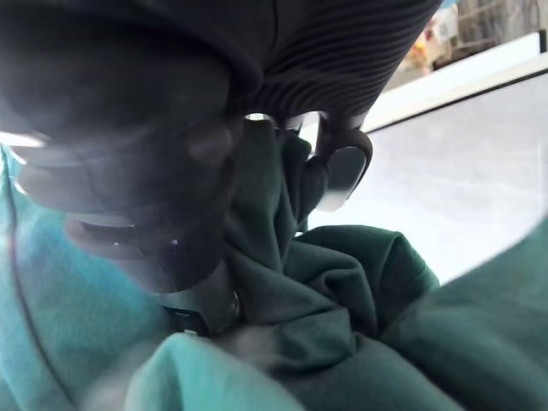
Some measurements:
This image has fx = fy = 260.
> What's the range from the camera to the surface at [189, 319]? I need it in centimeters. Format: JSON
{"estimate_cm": 7.2}
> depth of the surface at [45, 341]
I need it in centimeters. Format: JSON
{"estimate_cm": 7.7}
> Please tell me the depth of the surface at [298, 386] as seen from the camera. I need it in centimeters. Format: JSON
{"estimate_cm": 6.2}
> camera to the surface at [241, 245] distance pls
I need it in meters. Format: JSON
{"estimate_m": 0.075}
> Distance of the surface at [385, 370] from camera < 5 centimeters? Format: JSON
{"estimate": false}
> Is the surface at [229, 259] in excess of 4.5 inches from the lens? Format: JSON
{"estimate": false}
